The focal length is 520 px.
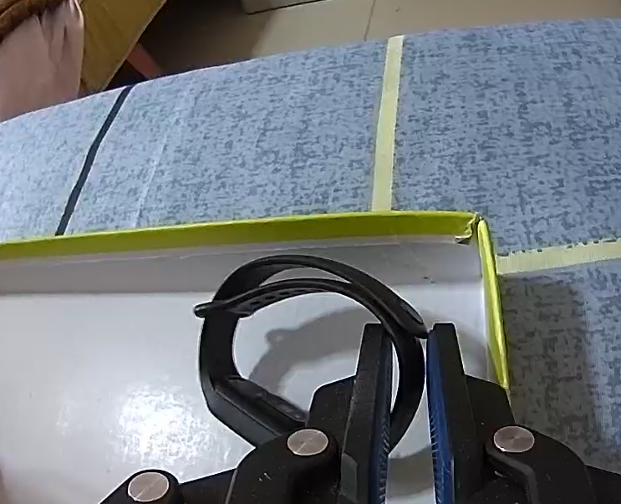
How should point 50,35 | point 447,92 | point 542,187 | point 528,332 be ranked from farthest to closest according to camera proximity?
1. point 50,35
2. point 447,92
3. point 542,187
4. point 528,332

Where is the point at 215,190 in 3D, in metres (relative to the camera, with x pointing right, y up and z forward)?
(-0.038, 0.024, 0.202)

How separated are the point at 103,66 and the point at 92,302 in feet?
2.63

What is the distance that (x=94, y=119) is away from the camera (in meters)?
0.27

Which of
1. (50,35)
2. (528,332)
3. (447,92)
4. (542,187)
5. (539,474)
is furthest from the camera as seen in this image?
(50,35)

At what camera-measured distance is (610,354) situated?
0.12 metres

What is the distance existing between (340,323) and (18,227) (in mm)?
191

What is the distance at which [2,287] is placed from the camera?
0.699 ft

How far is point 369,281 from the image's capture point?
0.14 meters

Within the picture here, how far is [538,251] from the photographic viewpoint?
0.14 metres

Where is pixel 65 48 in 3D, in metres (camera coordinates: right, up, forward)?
(-0.419, 0.319, 0.737)

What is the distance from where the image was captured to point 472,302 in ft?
0.47

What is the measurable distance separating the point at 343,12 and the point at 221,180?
1.10 meters

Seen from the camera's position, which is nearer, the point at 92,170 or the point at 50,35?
the point at 92,170

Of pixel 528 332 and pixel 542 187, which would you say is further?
pixel 542 187

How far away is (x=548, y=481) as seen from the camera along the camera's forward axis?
6.1cm

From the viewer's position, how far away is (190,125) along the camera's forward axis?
0.23m

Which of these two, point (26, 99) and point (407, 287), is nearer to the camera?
point (407, 287)

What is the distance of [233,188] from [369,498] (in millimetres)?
149

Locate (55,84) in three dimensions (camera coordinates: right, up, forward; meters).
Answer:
(-0.403, 0.242, 0.695)

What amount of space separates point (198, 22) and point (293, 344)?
1382mm

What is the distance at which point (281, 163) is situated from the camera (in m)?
0.20

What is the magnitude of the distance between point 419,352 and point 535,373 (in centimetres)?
3.4
